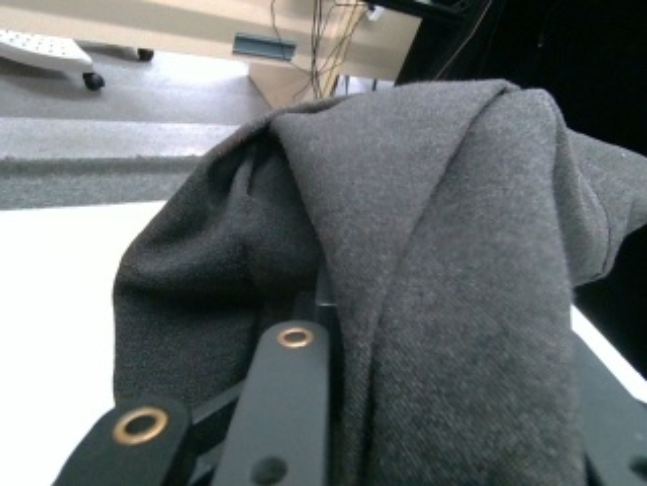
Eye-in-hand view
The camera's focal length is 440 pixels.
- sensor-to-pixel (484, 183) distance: 77 mm.
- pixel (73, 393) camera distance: 294 mm.
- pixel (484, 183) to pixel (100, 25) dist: 1404 mm.
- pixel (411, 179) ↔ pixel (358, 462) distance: 51 mm.
